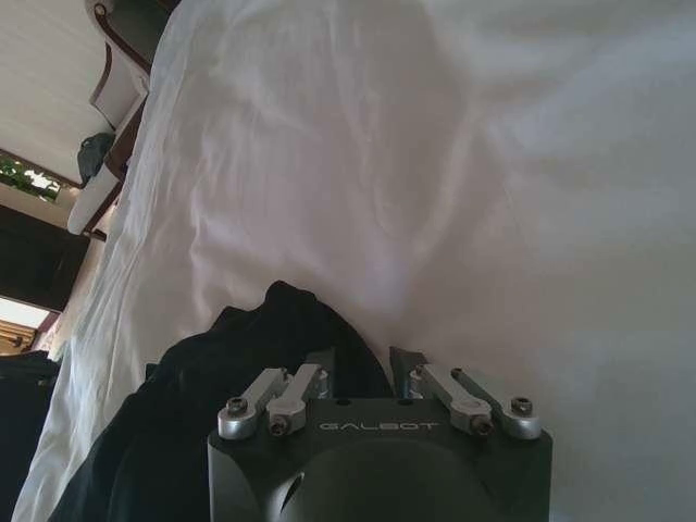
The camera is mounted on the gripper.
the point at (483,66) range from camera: 21.3 cm.
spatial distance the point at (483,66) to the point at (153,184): 49.2 cm.
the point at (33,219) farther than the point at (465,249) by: 406.1 cm.
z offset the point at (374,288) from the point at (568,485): 9.8 cm.
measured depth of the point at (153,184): 57.9 cm.
